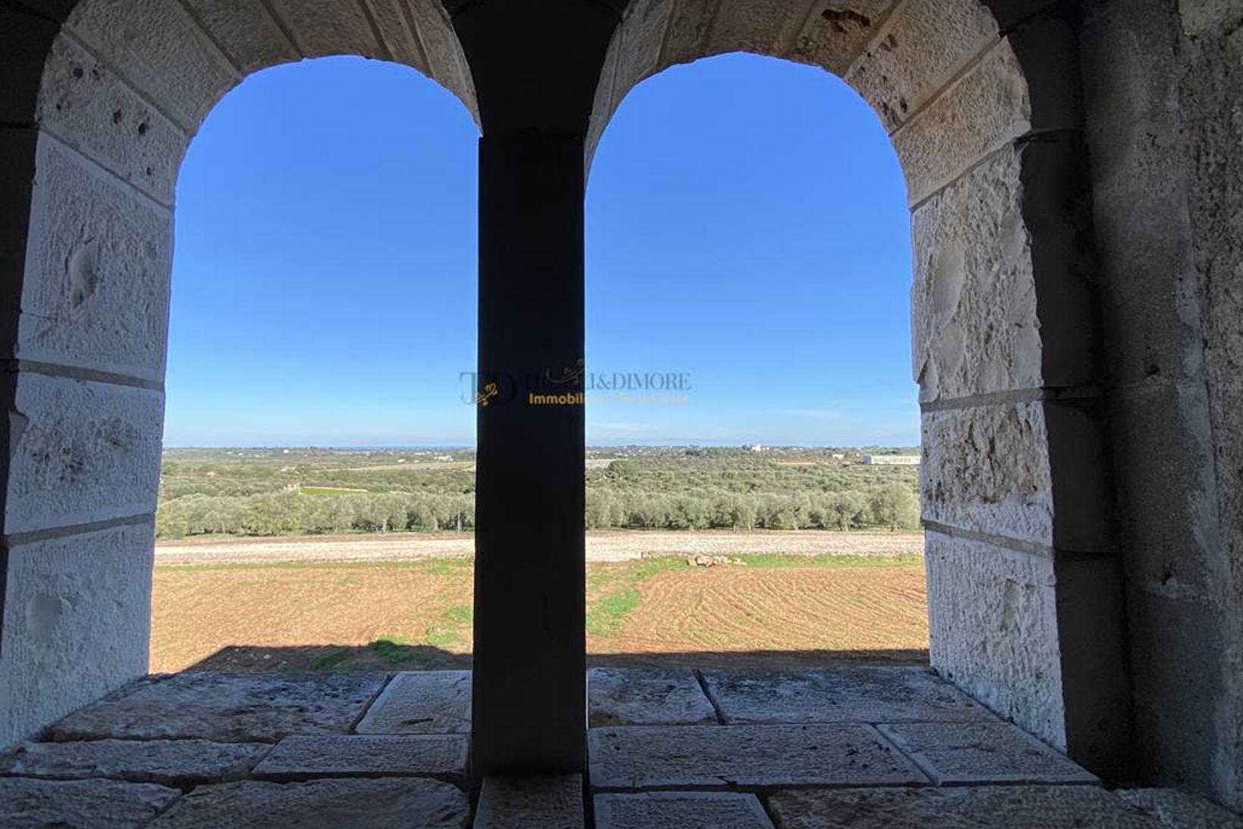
[INFO] the limestone block at pixel (746, 757) z-depth: 107.2 cm.
[INFO] depth at the stone floor slab at pixel (224, 706): 121.2 cm.
[INFO] the spot at (1148, 683) z distance from camera: 106.3 cm.
[INFO] lens-to-spot at (1123, 25) distance: 109.0 cm.
[INFO] 3D distance between the limestone block at pixel (746, 757) and the stone floor slab at pixel (224, 706): 83.8 cm.
[INFO] camera range to the spot at (1, 487): 107.7 cm.
